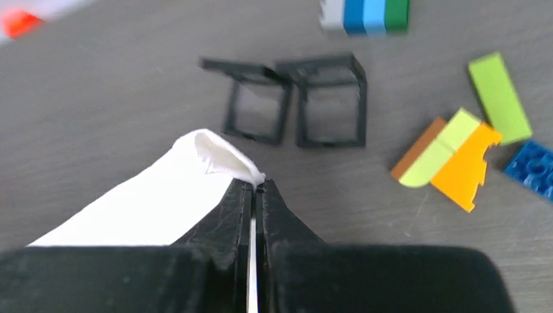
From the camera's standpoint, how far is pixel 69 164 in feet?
1.687

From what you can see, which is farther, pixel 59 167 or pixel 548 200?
pixel 59 167

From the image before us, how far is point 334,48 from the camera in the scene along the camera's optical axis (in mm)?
382

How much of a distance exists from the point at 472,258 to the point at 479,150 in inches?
12.03

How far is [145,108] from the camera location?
18.48 inches

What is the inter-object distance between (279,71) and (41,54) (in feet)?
1.486

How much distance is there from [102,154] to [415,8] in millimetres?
424

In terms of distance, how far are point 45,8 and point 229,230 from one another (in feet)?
2.111

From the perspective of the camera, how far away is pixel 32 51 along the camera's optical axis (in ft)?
1.854

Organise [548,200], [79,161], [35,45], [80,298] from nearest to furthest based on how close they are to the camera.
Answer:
[80,298] < [548,200] < [79,161] < [35,45]

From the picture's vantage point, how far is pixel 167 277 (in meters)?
0.033

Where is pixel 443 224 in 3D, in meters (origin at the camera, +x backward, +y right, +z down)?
(-0.337, 0.150, 0.061)

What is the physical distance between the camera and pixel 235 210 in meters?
0.103

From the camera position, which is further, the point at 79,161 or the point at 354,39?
the point at 79,161

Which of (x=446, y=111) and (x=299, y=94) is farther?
(x=299, y=94)

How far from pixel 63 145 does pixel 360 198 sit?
42.8 centimetres

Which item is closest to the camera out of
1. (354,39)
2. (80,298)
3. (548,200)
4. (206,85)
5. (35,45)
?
(80,298)

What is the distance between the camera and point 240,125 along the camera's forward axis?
414 millimetres

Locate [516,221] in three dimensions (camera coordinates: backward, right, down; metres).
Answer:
(-0.317, 0.202, 0.054)

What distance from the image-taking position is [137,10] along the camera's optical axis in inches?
19.17

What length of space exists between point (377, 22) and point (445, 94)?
9.1 cm

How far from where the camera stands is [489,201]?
0.325 metres

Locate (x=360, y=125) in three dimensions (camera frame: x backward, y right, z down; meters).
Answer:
(-0.364, 0.082, -0.031)
